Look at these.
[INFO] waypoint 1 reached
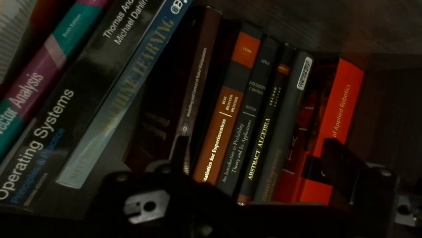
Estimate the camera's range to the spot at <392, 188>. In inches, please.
3.9
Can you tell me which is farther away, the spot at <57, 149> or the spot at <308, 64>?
spot at <308, 64>
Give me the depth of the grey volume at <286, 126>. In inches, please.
12.5
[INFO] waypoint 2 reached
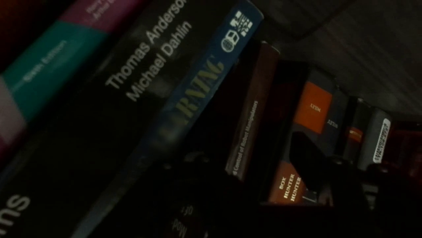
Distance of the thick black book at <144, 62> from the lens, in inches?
4.5
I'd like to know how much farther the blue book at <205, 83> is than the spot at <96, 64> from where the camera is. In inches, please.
1.0
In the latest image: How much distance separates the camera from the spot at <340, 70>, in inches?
7.8
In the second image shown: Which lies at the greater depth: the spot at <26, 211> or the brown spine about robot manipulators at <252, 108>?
brown spine about robot manipulators at <252, 108>
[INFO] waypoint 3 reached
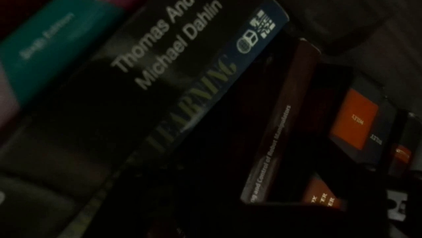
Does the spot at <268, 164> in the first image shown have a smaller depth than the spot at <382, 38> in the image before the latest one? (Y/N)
N
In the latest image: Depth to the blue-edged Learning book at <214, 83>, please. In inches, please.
4.8
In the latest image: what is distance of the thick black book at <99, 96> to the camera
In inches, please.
3.6
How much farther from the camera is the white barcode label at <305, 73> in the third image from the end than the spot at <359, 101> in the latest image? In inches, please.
5.8
